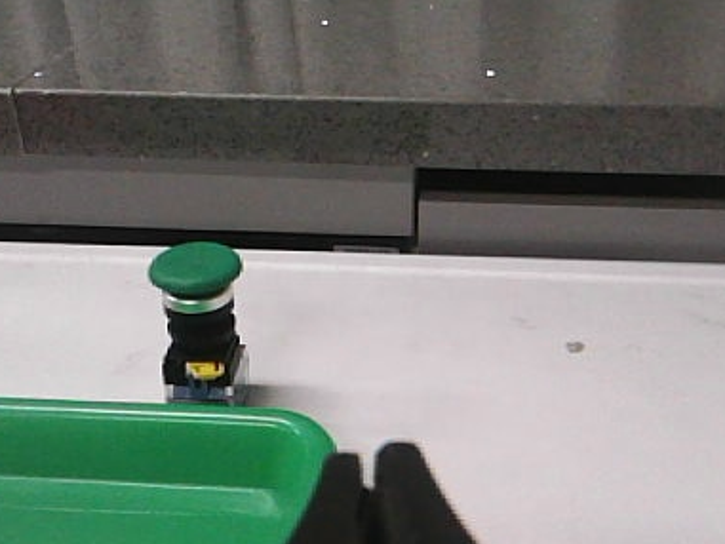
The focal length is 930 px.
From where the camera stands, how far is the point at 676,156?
49.7 centimetres

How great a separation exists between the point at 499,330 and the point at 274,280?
13.2cm

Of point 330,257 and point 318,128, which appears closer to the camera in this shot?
point 318,128

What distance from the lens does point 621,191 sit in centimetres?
53.5

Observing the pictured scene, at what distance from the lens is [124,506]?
37.0 centimetres

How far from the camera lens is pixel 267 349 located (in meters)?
0.469

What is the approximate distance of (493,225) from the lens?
547mm

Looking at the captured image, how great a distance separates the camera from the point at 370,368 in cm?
45.2

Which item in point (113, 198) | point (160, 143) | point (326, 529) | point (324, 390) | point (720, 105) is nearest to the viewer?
point (326, 529)

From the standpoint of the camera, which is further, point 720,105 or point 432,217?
point 432,217

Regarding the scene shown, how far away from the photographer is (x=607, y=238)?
21.36 inches

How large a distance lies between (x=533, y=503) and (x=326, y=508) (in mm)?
289

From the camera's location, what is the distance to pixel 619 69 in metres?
0.541

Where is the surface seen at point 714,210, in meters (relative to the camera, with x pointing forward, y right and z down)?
(0.525, 0.196, -0.035)

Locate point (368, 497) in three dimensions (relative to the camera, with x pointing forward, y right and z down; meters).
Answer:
(0.098, 0.001, 0.024)

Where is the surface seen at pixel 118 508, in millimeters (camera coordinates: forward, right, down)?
(369, -95, 93)

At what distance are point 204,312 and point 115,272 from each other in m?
0.179

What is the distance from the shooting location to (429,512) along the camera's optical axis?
3.73 inches

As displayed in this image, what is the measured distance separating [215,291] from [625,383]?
19.5 centimetres

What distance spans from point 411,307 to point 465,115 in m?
0.106

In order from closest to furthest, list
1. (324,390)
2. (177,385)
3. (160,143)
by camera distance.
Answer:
1. (177,385)
2. (324,390)
3. (160,143)

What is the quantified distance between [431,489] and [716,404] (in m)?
0.358

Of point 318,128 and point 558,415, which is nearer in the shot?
point 558,415
